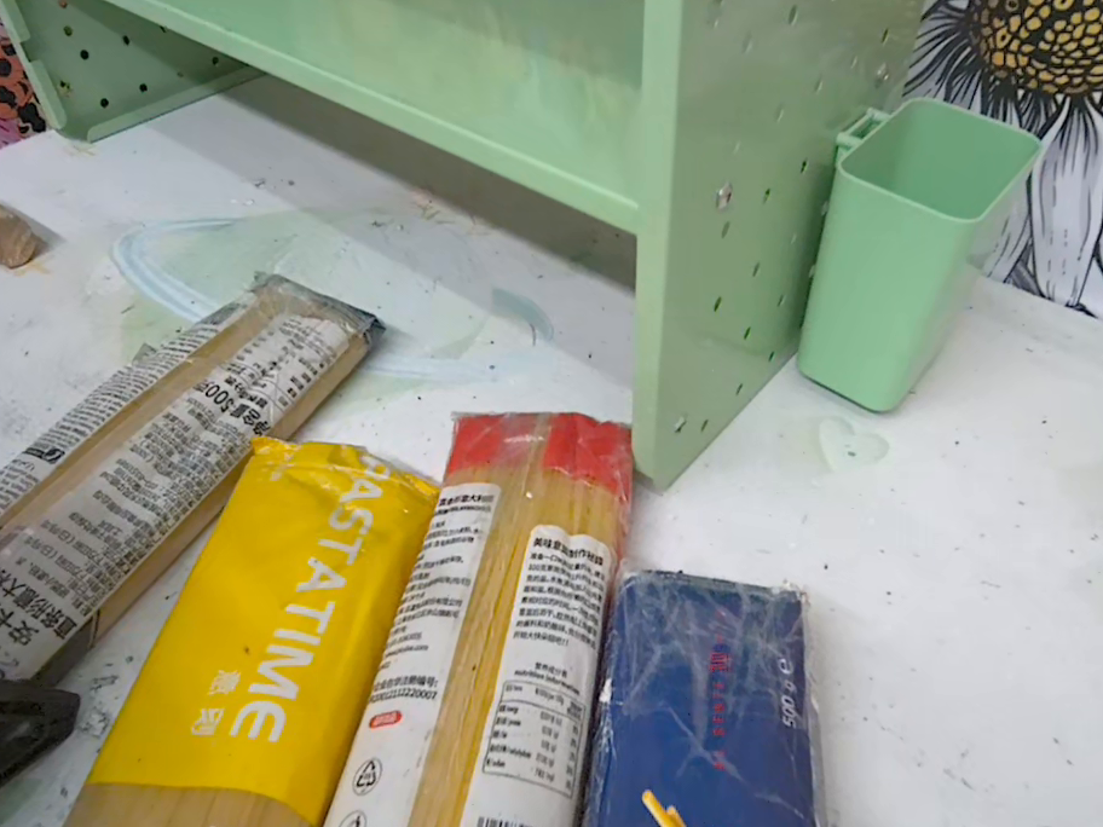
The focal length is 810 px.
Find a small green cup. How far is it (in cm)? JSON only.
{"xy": [935, 162], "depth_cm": 37.9}
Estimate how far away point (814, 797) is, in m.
0.240
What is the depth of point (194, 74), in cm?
61.1
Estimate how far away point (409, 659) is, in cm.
27.1
